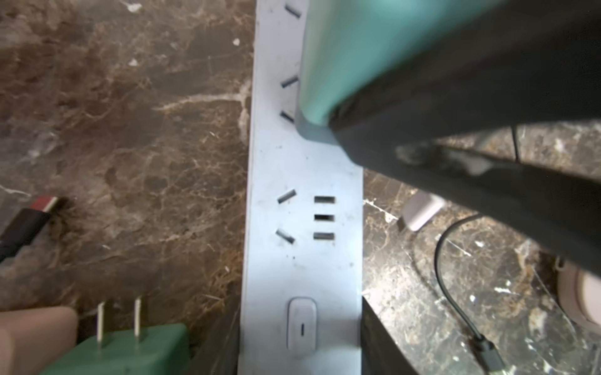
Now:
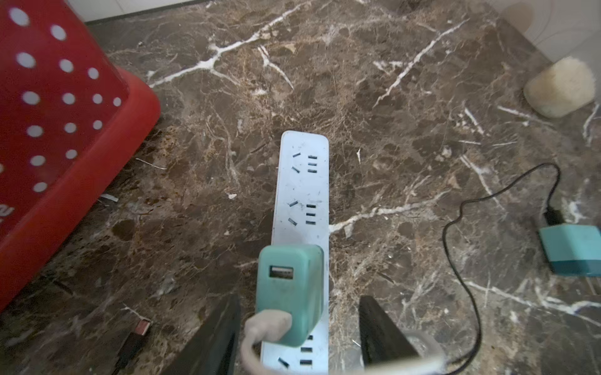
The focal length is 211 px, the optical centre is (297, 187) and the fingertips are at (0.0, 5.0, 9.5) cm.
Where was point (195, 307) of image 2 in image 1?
[99, 170]
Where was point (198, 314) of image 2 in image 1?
[105, 178]
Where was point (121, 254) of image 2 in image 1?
out of view
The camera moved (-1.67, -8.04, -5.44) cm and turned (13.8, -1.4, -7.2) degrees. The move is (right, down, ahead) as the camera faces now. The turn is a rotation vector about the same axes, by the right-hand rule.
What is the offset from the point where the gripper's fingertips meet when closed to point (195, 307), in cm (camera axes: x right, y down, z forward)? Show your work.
Same point in image 1: (99, 170)
Lens distortion: small
Without the rotation = (99, 170) rotated by (-13.8, 1.4, 7.2) degrees = (110, 197)
Shift in y = 197 - 307 = -110 px
Pixels from centre = 197 - 187 = 10 px
Depth = (focal length * move down - pixels from centre * move ahead) / shift = (211 * (-8.04) - 10 * (-5.44)) / (-110) = (-1696.44 - (-54.4)) / (-110) = -1642.04 / (-110) = 14.9 cm
Right of the camera ≈ -7.3 cm
Down from the camera ≈ 8.0 cm
Offset = (right, down, depth) - fingertips = (-7.3, 8.0, 14.9) - (0.0, 5.0, 9.5) = (-7.3, 3.0, 5.4) cm
Would closing now pinch that exact spot? no
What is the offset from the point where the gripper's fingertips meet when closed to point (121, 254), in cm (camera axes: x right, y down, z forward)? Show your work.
Same point in image 1: out of view, so can't triangulate
Depth ≈ 16.4 cm
Right of the camera ≈ -13.7 cm
Down from the camera ≈ 4.9 cm
Offset = (right, down, depth) - fingertips = (-13.7, 4.9, 16.4) - (0.0, 5.0, 9.5) = (-13.7, -0.1, 6.9) cm
Would closing now pinch that exact spot? no
